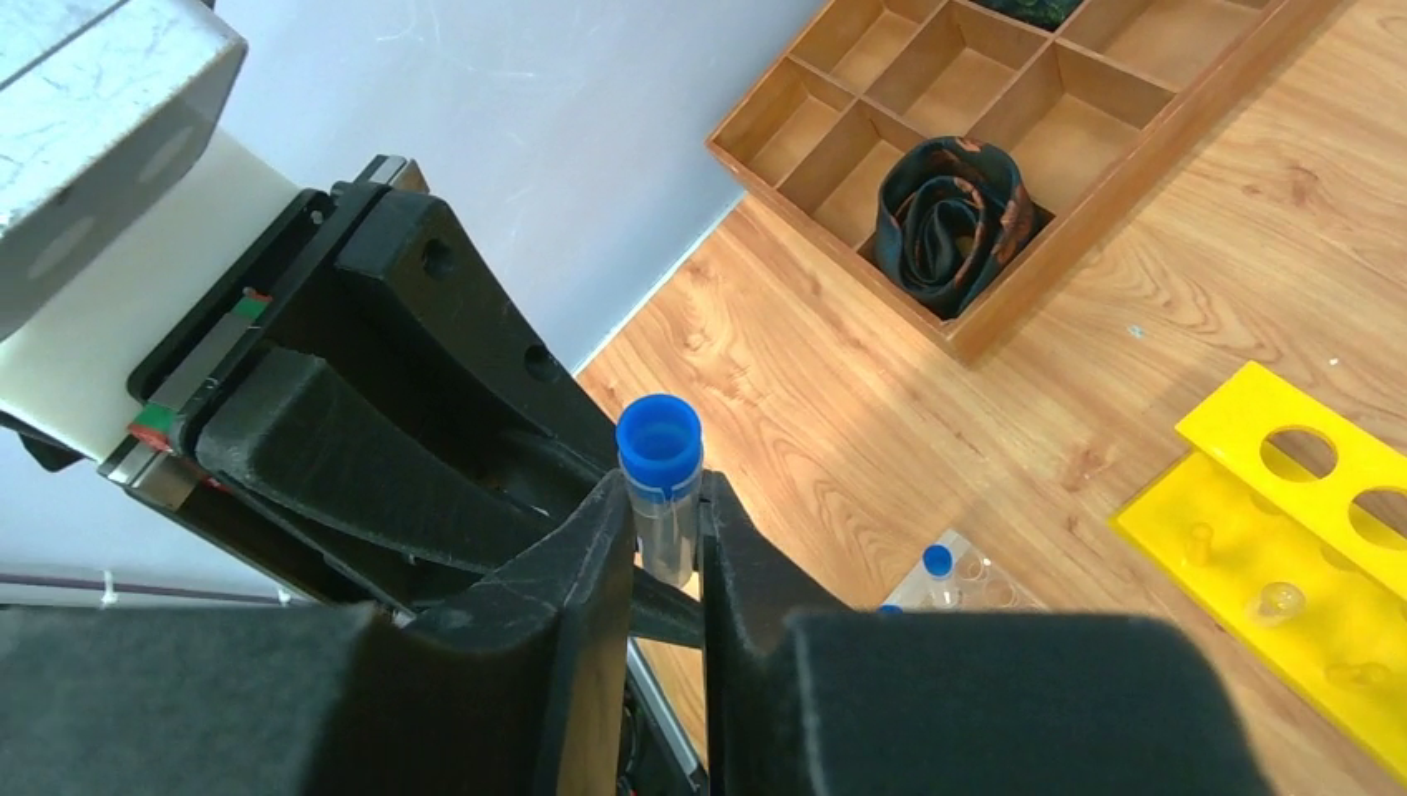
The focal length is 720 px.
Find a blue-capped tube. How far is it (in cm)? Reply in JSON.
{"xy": [657, 430], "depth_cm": 11.1}
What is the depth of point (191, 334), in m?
0.12
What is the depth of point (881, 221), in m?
0.42
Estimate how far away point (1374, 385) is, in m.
0.33
